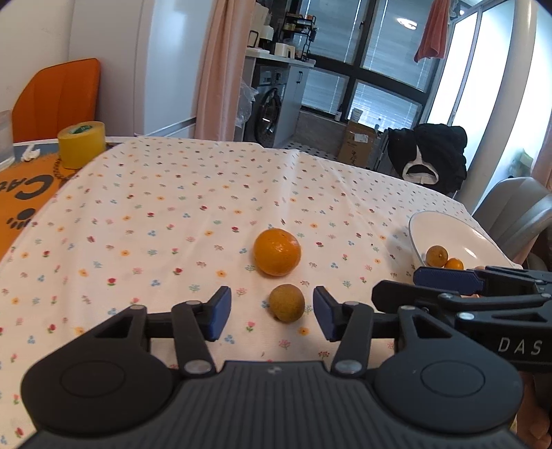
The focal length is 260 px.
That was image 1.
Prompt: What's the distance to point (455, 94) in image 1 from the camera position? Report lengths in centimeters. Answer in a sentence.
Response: Point (455, 94) in image 1 sits 136 cm from the camera.

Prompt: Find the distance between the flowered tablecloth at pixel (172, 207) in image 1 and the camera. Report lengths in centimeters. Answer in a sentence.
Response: The distance from the camera to the flowered tablecloth at pixel (172, 207) in image 1 is 25 cm.

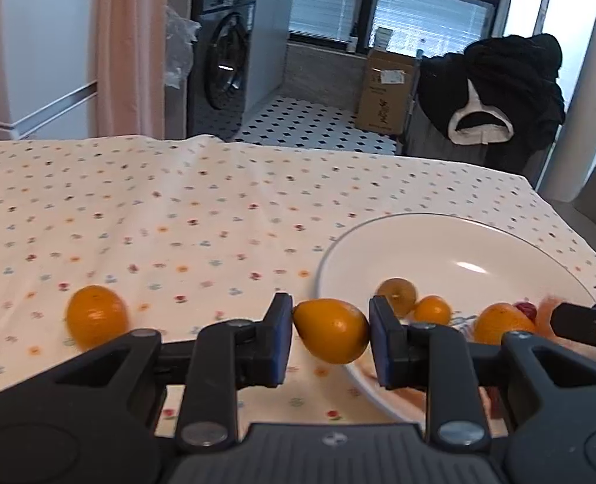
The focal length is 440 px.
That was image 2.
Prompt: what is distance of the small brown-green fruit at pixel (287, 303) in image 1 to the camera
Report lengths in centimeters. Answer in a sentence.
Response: The distance from the camera to the small brown-green fruit at pixel (287, 303) in image 1 is 17 cm.

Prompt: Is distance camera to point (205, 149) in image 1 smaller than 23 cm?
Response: no

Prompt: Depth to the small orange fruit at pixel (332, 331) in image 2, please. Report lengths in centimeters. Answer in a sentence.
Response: Relative to the camera, the small orange fruit at pixel (332, 331) in image 2 sits at a depth of 13 cm.

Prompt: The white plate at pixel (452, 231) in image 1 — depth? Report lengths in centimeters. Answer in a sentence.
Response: The distance from the camera to the white plate at pixel (452, 231) in image 1 is 29 cm.

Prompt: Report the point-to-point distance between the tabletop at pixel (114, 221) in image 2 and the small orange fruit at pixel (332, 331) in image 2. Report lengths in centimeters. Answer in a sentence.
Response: From the tabletop at pixel (114, 221) in image 2 to the small orange fruit at pixel (332, 331) in image 2 it is 26 cm.

